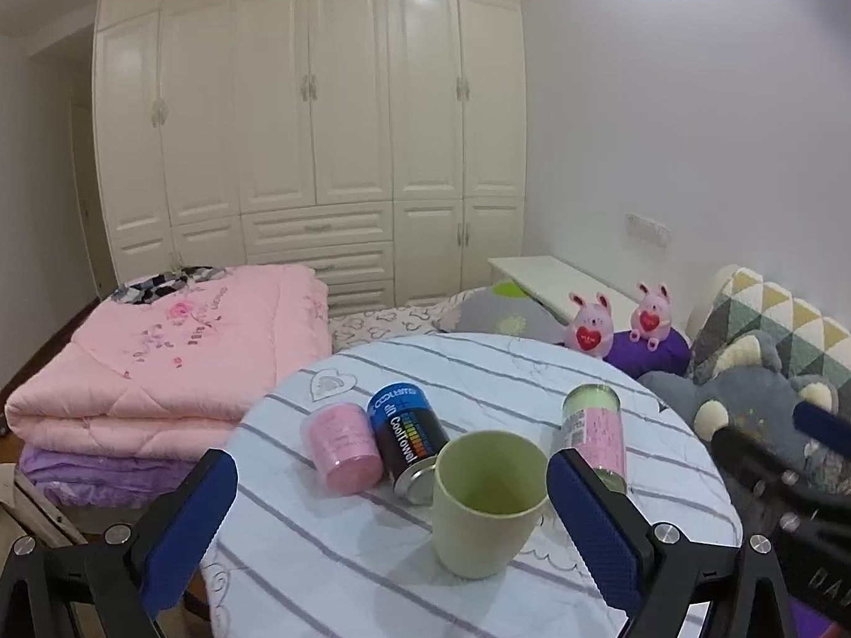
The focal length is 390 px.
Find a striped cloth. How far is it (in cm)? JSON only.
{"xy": [343, 632], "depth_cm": 21.8}
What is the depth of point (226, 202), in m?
1.78
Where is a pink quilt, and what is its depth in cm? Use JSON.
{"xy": [146, 381], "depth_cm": 78.3}
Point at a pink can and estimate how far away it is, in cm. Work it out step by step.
Position in the image: (336, 434)
Edges: (327, 406), (357, 491)
Span in the image = sqrt((357 - 327)**2 + (491 - 406)**2) = 90 px
True span ~ 8.6 cm
Distance = focal length * true span / span in the image = 390 * 8.6 / 90 = 37.3 cm
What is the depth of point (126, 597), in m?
0.04
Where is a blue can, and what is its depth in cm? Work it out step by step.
Position in the image: (409, 434)
Edges: (381, 454), (444, 431)
Span in the image = sqrt((444 - 381)**2 + (454 - 431)**2) = 67 px
True span ~ 6.0 cm
Distance = focal length * true span / span in the image = 390 * 6.0 / 67 = 34.9 cm
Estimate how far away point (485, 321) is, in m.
1.37
